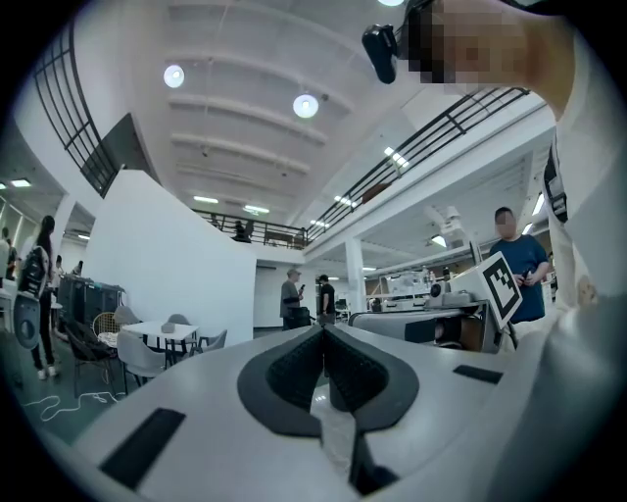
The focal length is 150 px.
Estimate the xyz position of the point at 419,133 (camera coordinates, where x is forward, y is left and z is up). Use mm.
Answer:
(2006, -1912, 2187)

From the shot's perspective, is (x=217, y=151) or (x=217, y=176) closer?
(x=217, y=151)

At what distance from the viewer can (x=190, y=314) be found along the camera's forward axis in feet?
7.052

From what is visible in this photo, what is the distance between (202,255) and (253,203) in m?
5.953

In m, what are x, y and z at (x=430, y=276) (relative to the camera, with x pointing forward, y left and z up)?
(1.741, -1.560, -0.363)

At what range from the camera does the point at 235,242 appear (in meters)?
2.989

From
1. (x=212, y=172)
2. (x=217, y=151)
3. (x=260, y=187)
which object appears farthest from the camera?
(x=260, y=187)

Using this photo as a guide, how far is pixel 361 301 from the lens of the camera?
281.6cm

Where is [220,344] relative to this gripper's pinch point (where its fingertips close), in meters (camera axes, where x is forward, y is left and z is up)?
(1.316, 1.169, -1.081)

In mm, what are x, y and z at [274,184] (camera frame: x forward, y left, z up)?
(6666, 2051, 3185)

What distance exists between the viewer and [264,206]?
8026 millimetres

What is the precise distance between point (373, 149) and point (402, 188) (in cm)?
379.2

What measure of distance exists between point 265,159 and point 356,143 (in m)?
3.583

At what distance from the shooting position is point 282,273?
5.522 m

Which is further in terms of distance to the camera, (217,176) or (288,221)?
(288,221)

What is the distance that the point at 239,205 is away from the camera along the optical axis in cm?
747.7

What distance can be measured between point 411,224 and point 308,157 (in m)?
4.844

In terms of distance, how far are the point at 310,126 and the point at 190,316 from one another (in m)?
6.392

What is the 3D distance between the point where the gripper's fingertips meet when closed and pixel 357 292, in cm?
298.6

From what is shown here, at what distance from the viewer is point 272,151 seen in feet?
16.982

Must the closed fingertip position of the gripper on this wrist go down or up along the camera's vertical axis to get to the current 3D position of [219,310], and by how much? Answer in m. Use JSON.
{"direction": "down", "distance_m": 1.113}

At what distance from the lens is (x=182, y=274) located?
7.416ft

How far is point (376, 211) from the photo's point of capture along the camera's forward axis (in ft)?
8.719

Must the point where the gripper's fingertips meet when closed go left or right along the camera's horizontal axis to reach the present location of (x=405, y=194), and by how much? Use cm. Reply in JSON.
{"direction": "right", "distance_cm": 142.7}

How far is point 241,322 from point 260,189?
6.306m

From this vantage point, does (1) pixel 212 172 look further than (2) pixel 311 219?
No

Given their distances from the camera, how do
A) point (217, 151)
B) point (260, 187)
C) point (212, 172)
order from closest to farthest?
point (217, 151) < point (212, 172) < point (260, 187)
